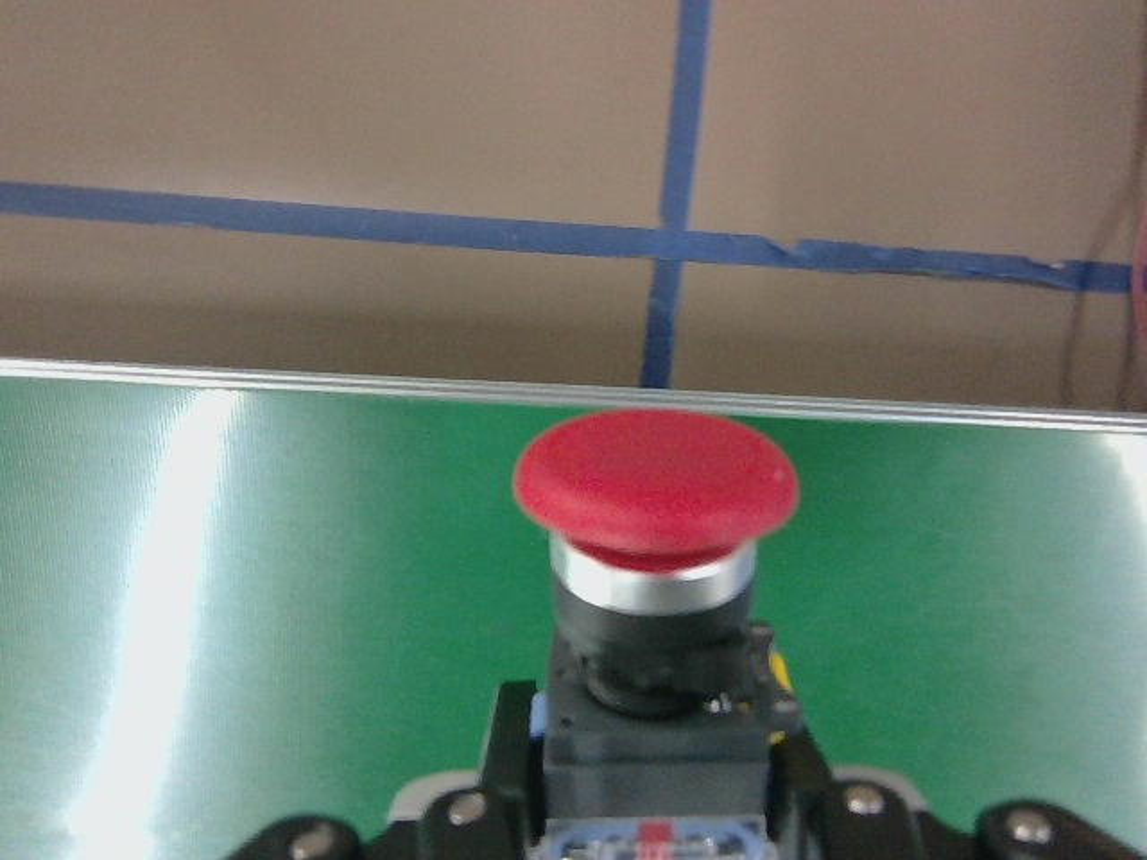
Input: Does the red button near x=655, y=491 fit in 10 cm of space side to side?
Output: yes
